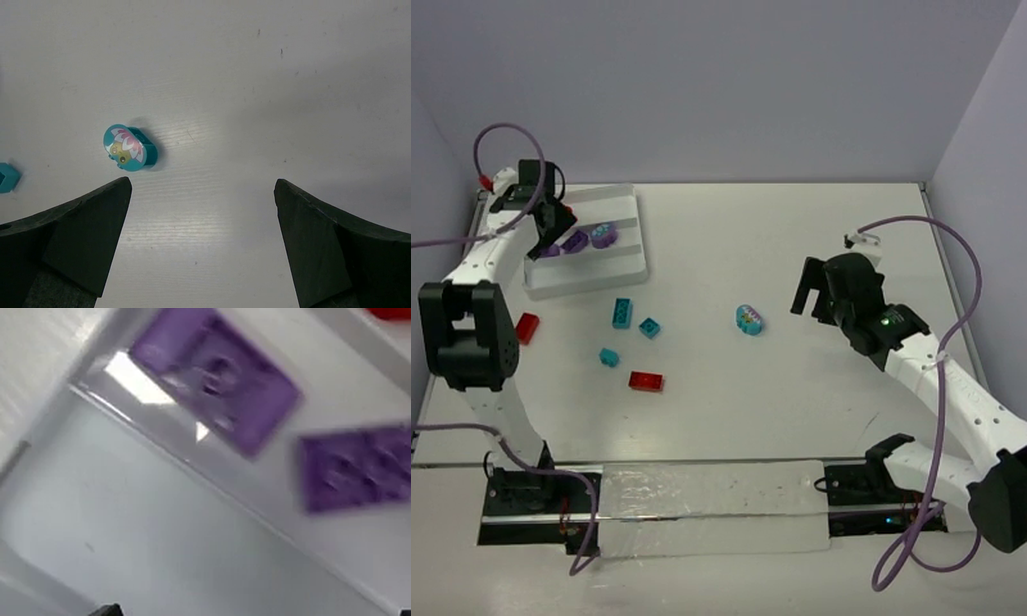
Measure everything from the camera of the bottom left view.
[request] please estimate depth for the tray located at <174, 581>
a. 28.8 inches b. 5.9 inches c. 10.0 inches d. 16.9 inches
[reply] c
[request] So how far away from us is the spot at <215, 520> in this picture?
a. 4.6 inches b. 21.6 inches c. 10.0 inches d. 2.1 inches
[reply] c
[request] Guess how far the spot at <0, 462> is from the lens.
a. 5.0 inches b. 19.1 inches c. 9.8 inches
[reply] c
